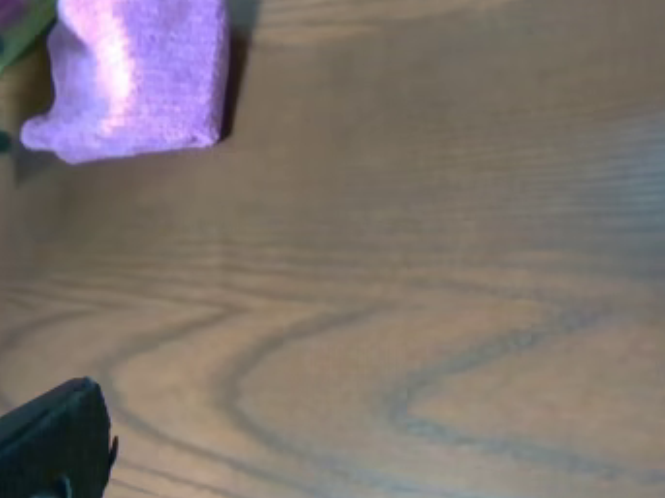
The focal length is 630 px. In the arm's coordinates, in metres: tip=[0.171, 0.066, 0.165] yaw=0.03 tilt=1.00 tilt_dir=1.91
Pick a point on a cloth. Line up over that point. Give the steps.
Cloth: pixel (138, 39)
Going straight down, the gripper lands at: (600, 493)
Offset right in the picture ≈ -0.243 m
Offset up in the picture ≈ 0.264 m
Picture right, in the arm's axes = (cos(yaw), sin(yaw)) = (cos(0.03), sin(0.03)) = (1.000, 0.030)
Picture up, in the arm's axes = (-sin(yaw), cos(yaw)) = (-0.030, 1.000)
Move = offset right × picture right + offset up × picture up = -0.243 × (1.000, 0.030) + 0.264 × (-0.030, 1.000) = (-0.251, 0.257) m
New position = tip + move = (0.171, 0.066) + (-0.251, 0.257) = (-0.080, 0.323) m
Length of the move = √((-0.251)² + 0.257²) = 0.359 m
Already lined up (within 0.02 m)? 0.359 ≥ 0.02, so no
